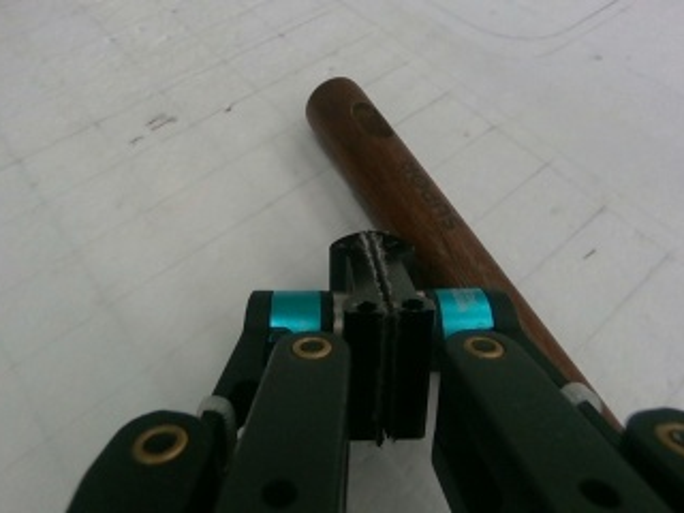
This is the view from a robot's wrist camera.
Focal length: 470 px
The spot at column 599, row 103 and the spot at column 323, row 330 differ in depth, and the closer of them is the spot at column 323, row 330.
The spot at column 20, row 323 sits 10.4 centimetres from the camera.
Relative to the camera, the spot at column 84, row 159 sits at a depth of 13.0 centimetres.
The distance between the lens and the spot at column 219, row 125 is 14.0 centimetres.
Checking the spot at column 291, row 39 against the spot at column 372, row 266, the farther from the camera turns out to be the spot at column 291, row 39.
The estimated distance from the spot at column 219, row 125 to the spot at column 372, row 266 is 8.0 centimetres.
